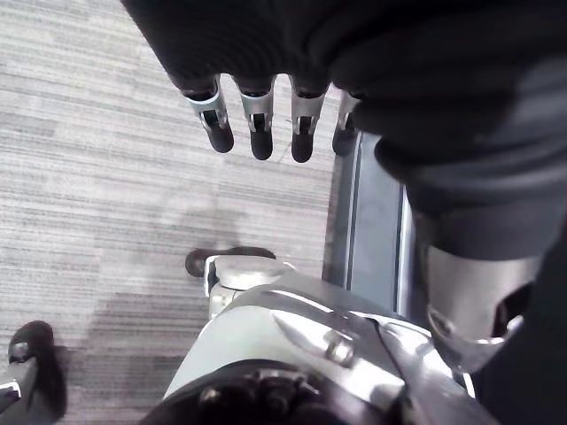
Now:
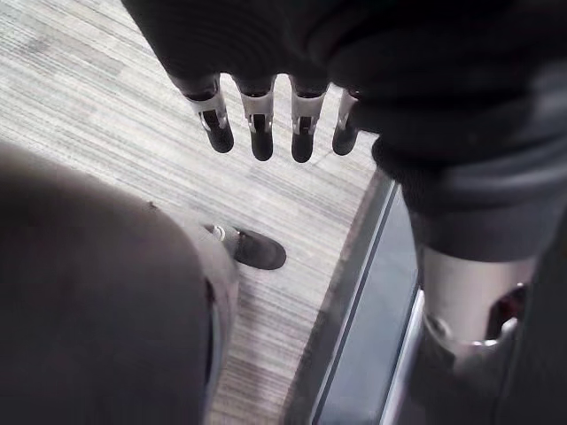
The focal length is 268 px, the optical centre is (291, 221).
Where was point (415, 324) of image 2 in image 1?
[404, 285]
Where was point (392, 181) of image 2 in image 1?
[352, 164]
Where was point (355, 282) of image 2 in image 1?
[344, 266]
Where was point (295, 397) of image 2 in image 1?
hidden
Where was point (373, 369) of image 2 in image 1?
hidden
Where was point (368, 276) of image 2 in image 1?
[353, 258]
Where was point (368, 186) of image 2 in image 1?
[334, 166]
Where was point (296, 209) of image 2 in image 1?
[273, 210]
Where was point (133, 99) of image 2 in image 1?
[79, 153]
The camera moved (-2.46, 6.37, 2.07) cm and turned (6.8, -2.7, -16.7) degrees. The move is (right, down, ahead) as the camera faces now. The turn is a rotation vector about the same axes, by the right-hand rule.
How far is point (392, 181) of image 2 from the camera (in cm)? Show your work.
In image 1: (352, 164)
Lens distortion: small
Without the rotation = (352, 164) rotated by (-6.8, 2.7, 16.7) degrees = (374, 217)
Shift in y = 217 - 181 = 36 px
Pixels from centre = 217 - 221 = -4 px
Depth = (focal length · move down - pixels from centre · move ahead) / shift = (268 · 6.37 - (-4) · 2.07) / 36 = (1707.16 - (-8.28)) / 36 = 1715.44 / 36 = 47.7 cm
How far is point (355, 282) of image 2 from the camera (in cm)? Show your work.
In image 1: (344, 266)
Lens distortion: small
Without the rotation = (344, 266) rotated by (-6.8, 2.7, 16.7) degrees = (338, 316)
Shift in y = 316 - 282 = 34 px
Pixels from centre = 316 - 221 = 95 px
Depth = (focal length · move down - pixels from centre · move ahead) / shift = (268 · 6.37 - 95 · 2.07) / 34 = (1707.16 - 196.65) / 34 = 1510.51 / 34 = 44.4 cm
